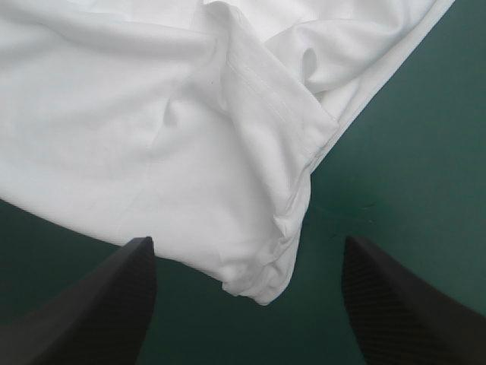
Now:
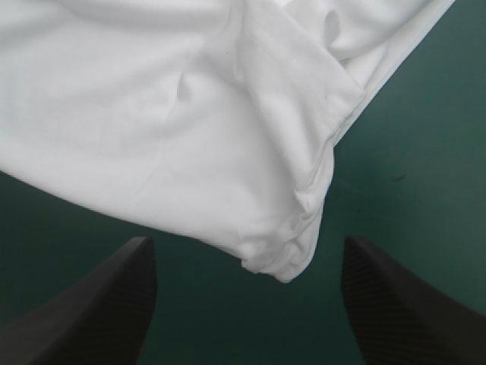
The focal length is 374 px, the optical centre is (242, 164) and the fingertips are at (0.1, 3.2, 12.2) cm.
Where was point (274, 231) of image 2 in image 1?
[253, 254]
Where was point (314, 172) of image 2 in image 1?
[291, 198]
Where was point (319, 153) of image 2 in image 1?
[296, 180]
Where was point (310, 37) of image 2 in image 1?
[289, 72]
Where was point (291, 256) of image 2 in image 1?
[270, 279]
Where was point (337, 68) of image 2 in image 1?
[313, 101]
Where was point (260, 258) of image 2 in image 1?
[240, 281]
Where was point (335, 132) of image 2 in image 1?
[311, 161]
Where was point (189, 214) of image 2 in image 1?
[172, 237]
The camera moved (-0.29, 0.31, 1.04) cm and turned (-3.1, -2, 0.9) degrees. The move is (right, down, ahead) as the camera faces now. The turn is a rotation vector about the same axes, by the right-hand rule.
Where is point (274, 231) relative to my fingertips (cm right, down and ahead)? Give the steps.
In image 1: (253, 254)
Lens distortion: small
Corrected for the turn = (253, 254) rotated by (3.1, 2, -0.9) degrees = (267, 233)
Shift in x = 267 − 274 = -7 px, too small to triangulate
Estimated depth ≈ 23.1 cm
Right of the camera = (x − centre x) × depth ÷ focal length = (274 − 242) × 23.1 ÷ 374 = 2.0 cm
Down from the camera = (y − centre y) × depth ÷ focal length = (231 − 164) × 23.1 ÷ 374 = 4.1 cm
From the fingertips = (right, down, depth) − fingertips = (2.0, 4.1, 23.1) − (0.1, 3.2, 12.2) = (1.9, 0.9, 10.9) cm
Would closing now pinch that exact spot? no
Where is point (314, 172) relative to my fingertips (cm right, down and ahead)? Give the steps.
In image 1: (291, 198)
Lens distortion: small
Corrected for the turn = (291, 198) rotated by (3.1, 2, -0.9) degrees = (305, 177)
Shift in x = 305 − 314 = -9 px, too small to triangulate
Estimated depth ≈ 20.3 cm
Right of the camera = (x − centre x) × depth ÷ focal length = (314 − 242) × 20.3 ÷ 374 = 3.9 cm
Down from the camera = (y − centre y) × depth ÷ focal length = (172 − 164) × 20.3 ÷ 374 = 0.4 cm
From the fingertips = (right, down, depth) − fingertips = (3.9, 0.4, 20.3) − (0.1, 3.2, 12.2) = (3.8, -2.8, 8.1) cm
Would closing now pinch that exact spot? no
